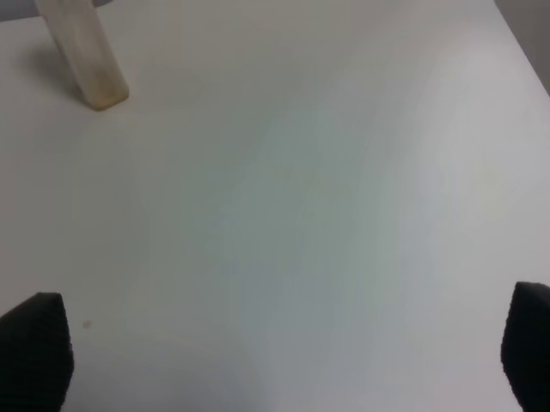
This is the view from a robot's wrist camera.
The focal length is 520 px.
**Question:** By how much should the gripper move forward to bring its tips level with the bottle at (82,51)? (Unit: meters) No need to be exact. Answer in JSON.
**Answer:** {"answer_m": 0.38}

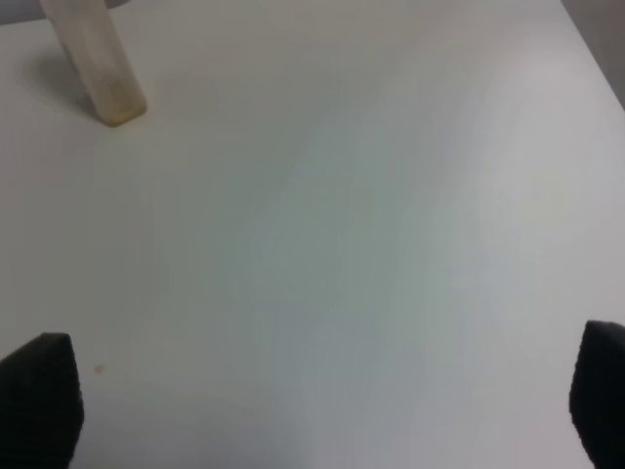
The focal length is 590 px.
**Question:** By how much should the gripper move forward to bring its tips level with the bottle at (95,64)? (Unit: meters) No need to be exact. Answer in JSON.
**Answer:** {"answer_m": 0.38}

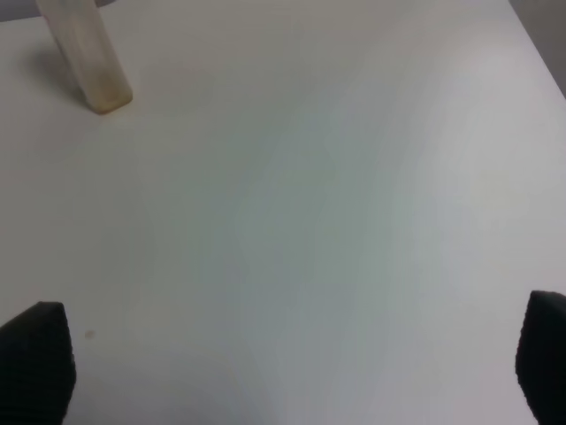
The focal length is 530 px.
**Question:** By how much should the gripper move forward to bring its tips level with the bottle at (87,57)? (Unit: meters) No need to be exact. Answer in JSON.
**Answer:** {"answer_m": 0.38}

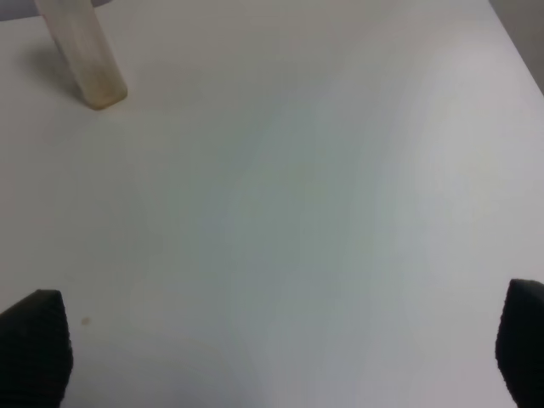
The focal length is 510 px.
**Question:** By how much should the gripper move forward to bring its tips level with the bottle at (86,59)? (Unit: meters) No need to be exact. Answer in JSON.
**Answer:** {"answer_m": 0.38}

